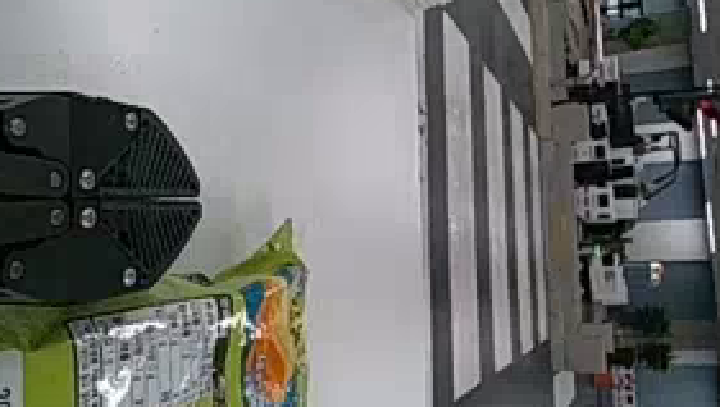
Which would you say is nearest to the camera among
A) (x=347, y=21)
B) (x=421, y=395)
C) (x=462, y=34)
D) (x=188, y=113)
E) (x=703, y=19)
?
(x=188, y=113)

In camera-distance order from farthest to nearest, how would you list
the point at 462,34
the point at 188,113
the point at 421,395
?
the point at 462,34
the point at 421,395
the point at 188,113

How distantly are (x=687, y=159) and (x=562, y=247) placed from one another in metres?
8.861

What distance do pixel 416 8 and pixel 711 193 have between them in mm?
14133

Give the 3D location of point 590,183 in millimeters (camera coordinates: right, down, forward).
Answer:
(3641, -325, 8688)

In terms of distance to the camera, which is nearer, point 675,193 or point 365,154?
point 365,154

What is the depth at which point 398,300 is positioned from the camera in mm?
507

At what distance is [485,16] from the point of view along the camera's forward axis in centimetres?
431.9

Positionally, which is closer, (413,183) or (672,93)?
(413,183)

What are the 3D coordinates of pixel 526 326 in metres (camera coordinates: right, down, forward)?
(1.480, 1.093, 4.922)

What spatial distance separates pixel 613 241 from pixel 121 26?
10.173m

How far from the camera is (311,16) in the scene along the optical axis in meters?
0.409

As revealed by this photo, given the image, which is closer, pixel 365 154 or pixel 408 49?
pixel 365 154

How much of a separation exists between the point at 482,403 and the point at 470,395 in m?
0.281

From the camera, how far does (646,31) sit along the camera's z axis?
13.090 m

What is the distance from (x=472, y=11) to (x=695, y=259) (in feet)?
39.420

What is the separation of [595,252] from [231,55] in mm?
9017

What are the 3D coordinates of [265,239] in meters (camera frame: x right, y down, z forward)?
(-0.057, 0.022, 0.339)

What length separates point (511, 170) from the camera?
4742 mm

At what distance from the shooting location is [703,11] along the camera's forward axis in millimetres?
10945

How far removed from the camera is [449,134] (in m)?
3.230

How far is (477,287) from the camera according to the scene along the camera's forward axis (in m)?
3.594

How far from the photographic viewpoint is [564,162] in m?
7.257
